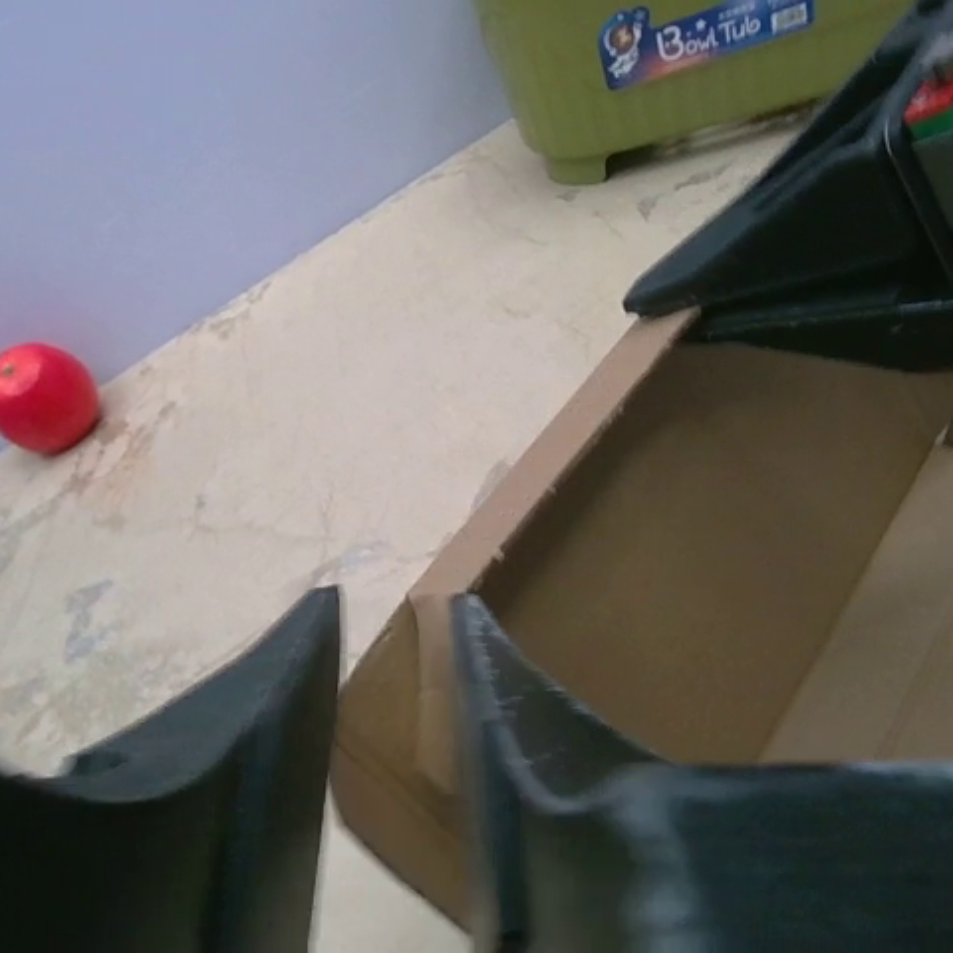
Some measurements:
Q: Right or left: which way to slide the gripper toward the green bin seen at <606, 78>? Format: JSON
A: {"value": "right"}
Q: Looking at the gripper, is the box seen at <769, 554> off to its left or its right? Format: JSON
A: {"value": "right"}
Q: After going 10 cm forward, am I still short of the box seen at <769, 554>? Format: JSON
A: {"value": false}
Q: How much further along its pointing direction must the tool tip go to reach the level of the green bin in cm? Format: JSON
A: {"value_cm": 43.0}
